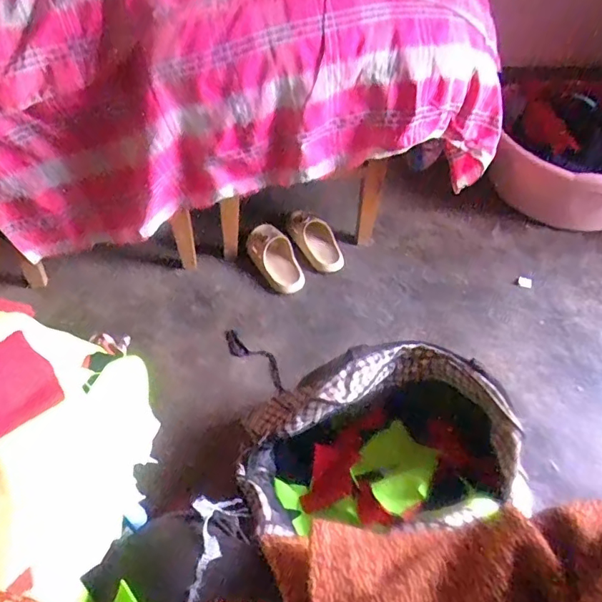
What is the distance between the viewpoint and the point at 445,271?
118.7cm

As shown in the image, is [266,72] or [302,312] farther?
[302,312]

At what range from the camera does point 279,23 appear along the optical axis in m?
0.76

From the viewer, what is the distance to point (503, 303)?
1109 millimetres

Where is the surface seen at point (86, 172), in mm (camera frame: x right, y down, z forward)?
(-400, -239, 919)

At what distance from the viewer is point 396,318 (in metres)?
1.10

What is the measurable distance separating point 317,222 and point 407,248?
242 mm

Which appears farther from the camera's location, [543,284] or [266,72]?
[543,284]

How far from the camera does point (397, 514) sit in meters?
0.74

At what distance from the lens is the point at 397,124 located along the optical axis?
0.85 m

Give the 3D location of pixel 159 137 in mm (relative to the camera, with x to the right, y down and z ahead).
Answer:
(-245, -282, 850)

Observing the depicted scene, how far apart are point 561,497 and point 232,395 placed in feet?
2.06

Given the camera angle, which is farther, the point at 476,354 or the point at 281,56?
the point at 476,354

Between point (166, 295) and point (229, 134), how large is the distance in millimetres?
435

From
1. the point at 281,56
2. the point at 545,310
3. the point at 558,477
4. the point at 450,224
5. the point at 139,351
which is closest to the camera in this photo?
the point at 281,56

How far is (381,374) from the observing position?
0.84 meters

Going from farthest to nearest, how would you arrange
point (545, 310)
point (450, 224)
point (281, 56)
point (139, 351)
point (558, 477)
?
point (450, 224), point (545, 310), point (139, 351), point (558, 477), point (281, 56)

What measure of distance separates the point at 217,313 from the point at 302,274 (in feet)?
0.71

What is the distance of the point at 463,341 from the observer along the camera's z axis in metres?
1.07

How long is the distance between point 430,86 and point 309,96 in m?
0.21

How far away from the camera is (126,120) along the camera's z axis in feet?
2.77

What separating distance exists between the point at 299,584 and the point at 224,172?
0.70 metres

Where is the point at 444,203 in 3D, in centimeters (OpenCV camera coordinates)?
(34.6, -23.5, 119.1)
